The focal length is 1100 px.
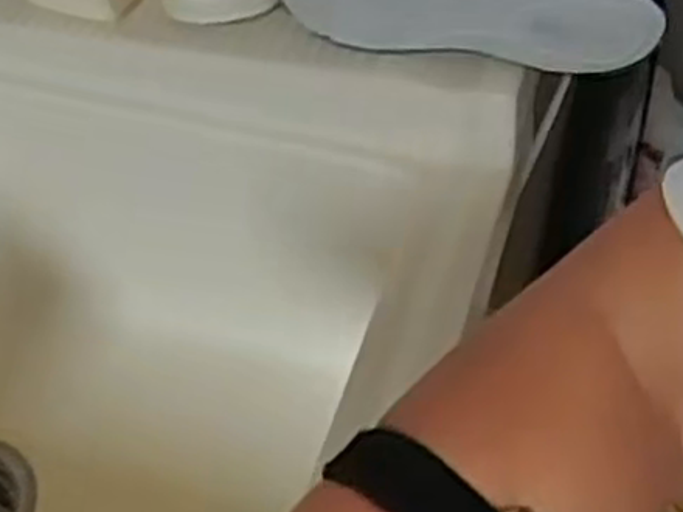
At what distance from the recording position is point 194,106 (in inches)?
27.80

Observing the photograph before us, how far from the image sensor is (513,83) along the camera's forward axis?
0.612 meters

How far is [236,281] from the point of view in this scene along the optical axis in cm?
78.5

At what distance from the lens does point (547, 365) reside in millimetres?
335

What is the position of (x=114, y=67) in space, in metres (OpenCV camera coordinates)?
(-0.148, -0.123, 0.719)

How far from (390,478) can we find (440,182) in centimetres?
37.4

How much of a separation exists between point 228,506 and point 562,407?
0.561m

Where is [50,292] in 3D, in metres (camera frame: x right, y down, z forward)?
(-0.205, 0.024, 0.799)

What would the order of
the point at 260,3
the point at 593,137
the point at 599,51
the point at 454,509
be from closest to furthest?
the point at 454,509 < the point at 599,51 < the point at 260,3 < the point at 593,137

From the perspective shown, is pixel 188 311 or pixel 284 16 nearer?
pixel 284 16

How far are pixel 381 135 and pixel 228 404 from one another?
0.270 m

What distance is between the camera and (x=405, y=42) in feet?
2.113

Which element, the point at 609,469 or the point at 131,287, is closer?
the point at 609,469

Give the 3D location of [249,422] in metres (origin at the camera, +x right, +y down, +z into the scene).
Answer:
(-0.068, 0.123, 0.843)

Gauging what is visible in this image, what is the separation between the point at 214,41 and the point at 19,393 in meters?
0.299

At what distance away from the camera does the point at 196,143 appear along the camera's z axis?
723 millimetres

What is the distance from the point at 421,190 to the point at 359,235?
0.062 meters

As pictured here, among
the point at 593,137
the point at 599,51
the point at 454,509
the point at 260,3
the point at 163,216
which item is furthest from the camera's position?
the point at 593,137

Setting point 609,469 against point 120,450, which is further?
point 120,450

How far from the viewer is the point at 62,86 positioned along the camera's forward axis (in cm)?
74.3

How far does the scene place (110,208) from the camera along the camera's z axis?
2.521 ft

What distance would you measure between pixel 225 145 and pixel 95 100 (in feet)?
0.319

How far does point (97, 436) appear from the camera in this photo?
2.699ft
